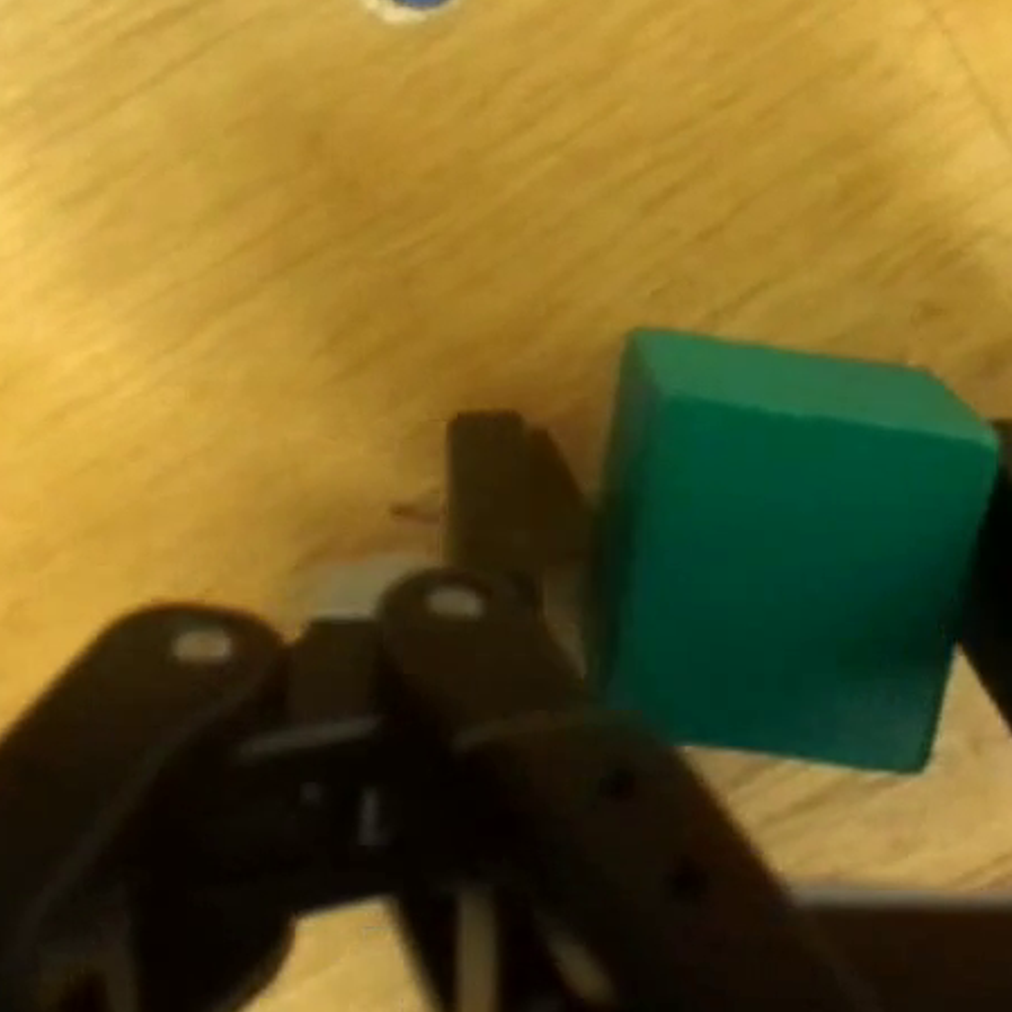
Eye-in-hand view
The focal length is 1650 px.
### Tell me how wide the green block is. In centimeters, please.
approximately 3.3 centimetres

